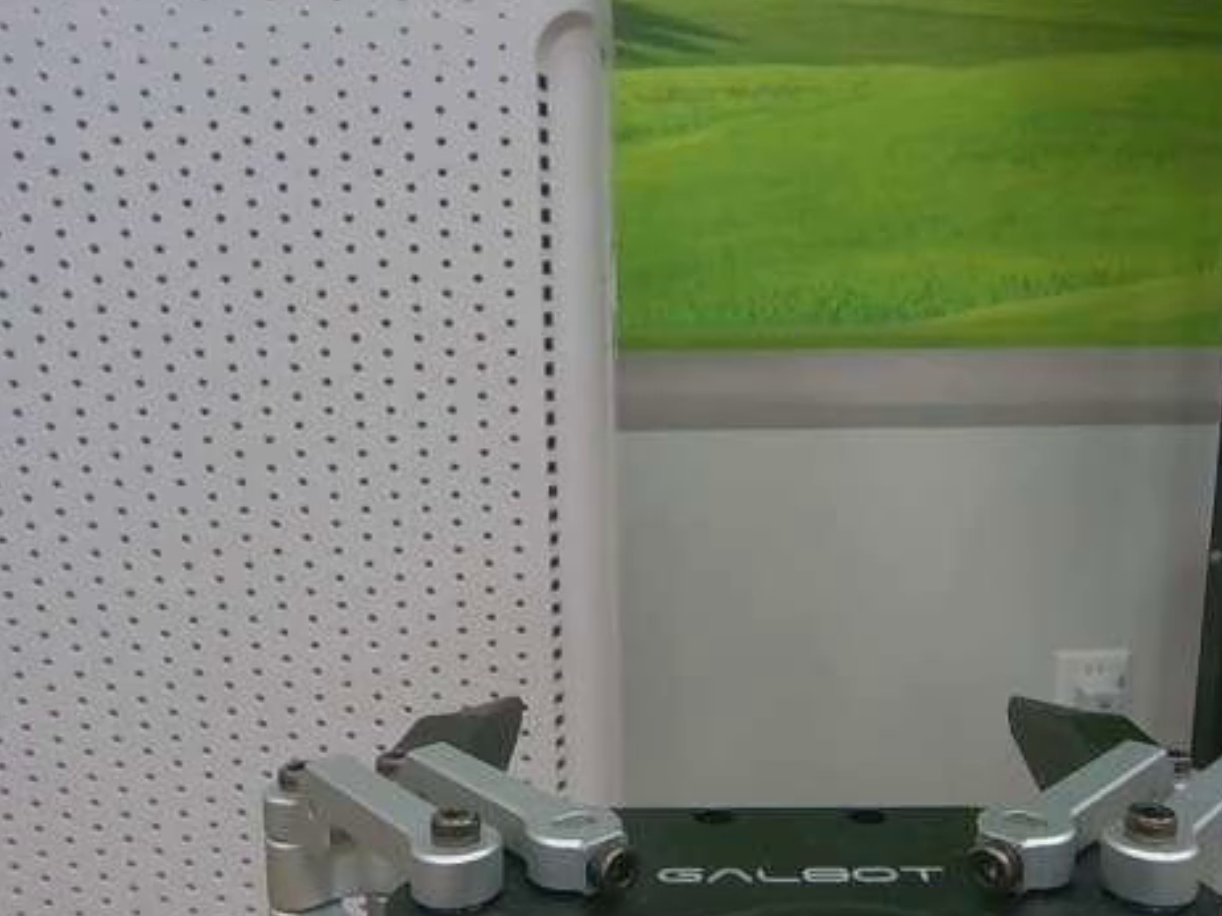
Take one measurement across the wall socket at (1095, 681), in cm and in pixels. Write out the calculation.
Real size ≈ 8.1 cm
Opposite edges: (1057, 681), (1128, 681)
Size in the image = 1128 - 1057 = 71 px
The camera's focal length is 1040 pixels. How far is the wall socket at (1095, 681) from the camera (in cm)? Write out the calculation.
Depth = focal length * real size / size in the image = 1040 * 8.1 / 71 = 118.6 cm
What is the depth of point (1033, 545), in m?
1.154
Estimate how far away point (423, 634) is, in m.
0.601
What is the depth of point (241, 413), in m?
0.572
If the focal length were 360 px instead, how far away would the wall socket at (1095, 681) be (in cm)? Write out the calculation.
Depth = focal length * real size / size in the image = 360 * 8.1 / 71 = 41.1 cm
